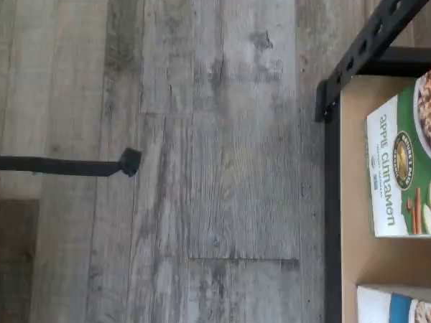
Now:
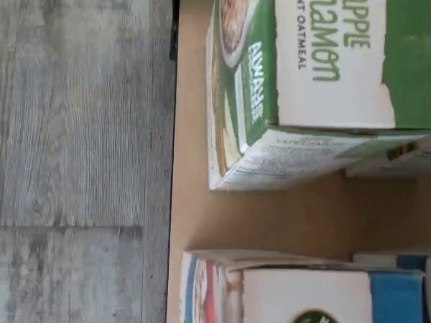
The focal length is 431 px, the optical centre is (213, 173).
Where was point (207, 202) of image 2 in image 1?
[371, 245]
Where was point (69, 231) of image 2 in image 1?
[241, 262]
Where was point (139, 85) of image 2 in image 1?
[290, 143]
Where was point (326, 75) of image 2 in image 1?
out of view
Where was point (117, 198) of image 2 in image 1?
[277, 236]
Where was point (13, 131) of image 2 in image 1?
[194, 182]
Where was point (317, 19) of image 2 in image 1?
out of view
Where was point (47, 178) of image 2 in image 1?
[222, 219]
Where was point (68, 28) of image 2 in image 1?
[232, 98]
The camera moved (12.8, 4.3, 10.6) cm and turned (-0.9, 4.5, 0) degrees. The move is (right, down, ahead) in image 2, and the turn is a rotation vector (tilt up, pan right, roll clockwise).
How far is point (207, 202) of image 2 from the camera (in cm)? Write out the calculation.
Match in image 1: (371, 245)
Lens distortion: small
Corrected for the turn = (371, 245) rotated by (0.9, -4.5, 0) degrees = (333, 236)
Shift in x = 333 − 207 = 126 px
Pixels from centre = 333 − 213 = 120 px
Depth = (focal length × move right − pixels from centre × move ahead) / shift = (431 × 12.8 − 120 × 10.6) / 126 = (5516.8 − 1272) / 126 = 4244.8 / 126 = 33.7 cm
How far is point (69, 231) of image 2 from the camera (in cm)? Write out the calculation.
Match in image 1: (241, 262)
Lens distortion: small
Corrected for the turn = (241, 262) rotated by (0.9, -4.5, 0) degrees = (207, 255)
Shift in x = 207 − 69 = 138 px
Pixels from centre = 207 − 213 = -6 px
Depth = (focal length × move right − pixels from centre × move ahead) / shift = (431 × 12.8 − (-6) × 10.6) / 138 = (5516.8 − (-63.6)) / 138 = 5580.4 / 138 = 40.4 cm
